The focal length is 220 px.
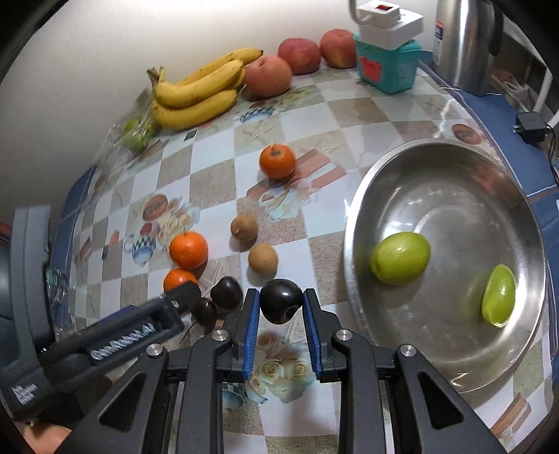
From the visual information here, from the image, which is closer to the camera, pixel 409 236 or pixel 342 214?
pixel 409 236

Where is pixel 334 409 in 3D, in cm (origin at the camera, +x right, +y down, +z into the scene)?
(4.7, 14.0, 13.2)

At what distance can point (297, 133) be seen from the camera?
23.1 centimetres

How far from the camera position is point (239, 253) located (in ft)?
0.665

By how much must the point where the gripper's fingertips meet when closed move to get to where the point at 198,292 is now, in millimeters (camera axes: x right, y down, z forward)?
(-62, 4, 24)

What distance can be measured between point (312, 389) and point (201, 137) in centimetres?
33.8

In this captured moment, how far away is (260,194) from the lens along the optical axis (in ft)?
0.712

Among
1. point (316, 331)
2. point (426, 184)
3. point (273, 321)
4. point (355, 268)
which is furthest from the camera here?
point (426, 184)

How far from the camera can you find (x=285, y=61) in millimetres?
233

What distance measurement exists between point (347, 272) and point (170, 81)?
0.477 metres

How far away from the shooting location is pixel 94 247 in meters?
0.288

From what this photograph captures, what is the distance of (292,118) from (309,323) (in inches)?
9.67

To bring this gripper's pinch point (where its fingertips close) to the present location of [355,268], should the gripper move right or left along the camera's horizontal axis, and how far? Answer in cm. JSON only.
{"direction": "right", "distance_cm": 5.2}

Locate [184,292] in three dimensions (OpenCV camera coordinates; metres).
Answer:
(-0.065, 0.036, 0.136)

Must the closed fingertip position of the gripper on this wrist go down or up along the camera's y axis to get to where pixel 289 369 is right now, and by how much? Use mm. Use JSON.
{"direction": "down", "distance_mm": 71}

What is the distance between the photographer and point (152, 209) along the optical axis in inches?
10.30

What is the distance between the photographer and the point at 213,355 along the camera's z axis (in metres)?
0.065

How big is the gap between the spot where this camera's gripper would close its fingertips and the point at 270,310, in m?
0.015

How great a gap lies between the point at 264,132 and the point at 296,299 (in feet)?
0.705

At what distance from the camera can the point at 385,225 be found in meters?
0.169

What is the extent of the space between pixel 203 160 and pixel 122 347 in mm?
246

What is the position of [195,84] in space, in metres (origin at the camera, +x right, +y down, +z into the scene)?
(-0.127, -0.239, 0.246)

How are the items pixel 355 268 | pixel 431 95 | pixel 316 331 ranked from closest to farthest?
1. pixel 316 331
2. pixel 355 268
3. pixel 431 95

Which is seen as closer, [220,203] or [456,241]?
[456,241]

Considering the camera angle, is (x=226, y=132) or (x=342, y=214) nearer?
(x=342, y=214)

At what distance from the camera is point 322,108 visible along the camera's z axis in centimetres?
23.5

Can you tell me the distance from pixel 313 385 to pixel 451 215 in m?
0.199
